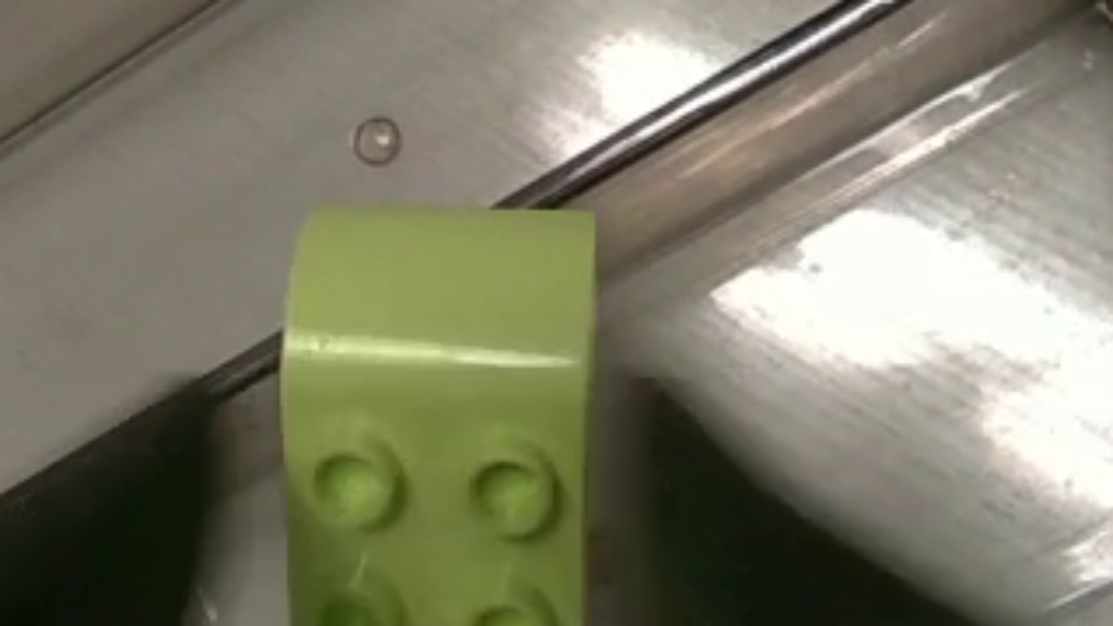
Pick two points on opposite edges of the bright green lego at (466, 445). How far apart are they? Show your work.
True size ≈ 2.9 cm
Edges: (285, 445), (586, 445)
Apparent size = 586 − 285 = 301 px
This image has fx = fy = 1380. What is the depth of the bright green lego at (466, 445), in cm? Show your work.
Distance from the camera = focal length × true size / apparent size = 1380 × 2.9 / 301 = 13.3 cm
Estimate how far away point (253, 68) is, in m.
0.245
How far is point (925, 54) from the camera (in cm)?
21.3
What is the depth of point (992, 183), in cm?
20.8
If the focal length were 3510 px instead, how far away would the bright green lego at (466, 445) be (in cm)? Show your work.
Distance from the camera = focal length × true size / apparent size = 3510 × 2.9 / 301 = 33.8 cm
